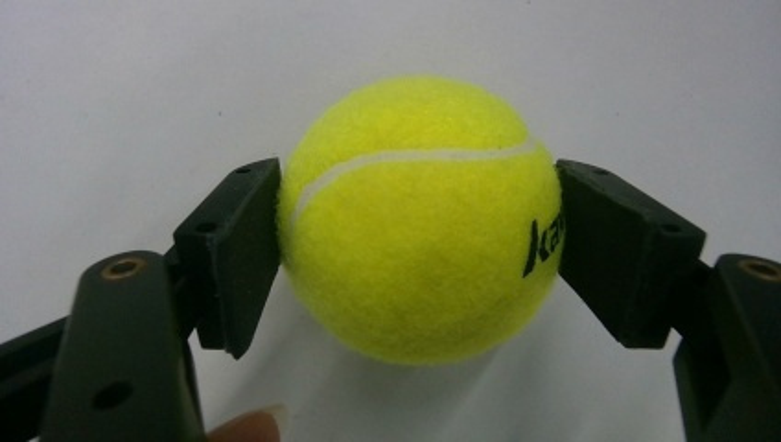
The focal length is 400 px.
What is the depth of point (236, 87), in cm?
14.1
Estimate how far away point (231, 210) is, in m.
0.08
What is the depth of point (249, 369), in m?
0.12
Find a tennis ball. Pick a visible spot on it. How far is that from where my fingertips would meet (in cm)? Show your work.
Where the fingertips would meet: pixel (408, 203), depth ≈ 10.8 cm
Tennis ball: pixel (420, 221), depth ≈ 6.8 cm
Ahead = object depth - fingertip depth = 6.8 - 10.8 = -4.0 cm
Right of the fingertips ≈ 0.0 cm
Down from the fingertips ≈ 0.5 cm
Distance = √(ahead² + right² + down²) = √((-4.0)² + 0.0² + 0.5²) = 4.0 cm
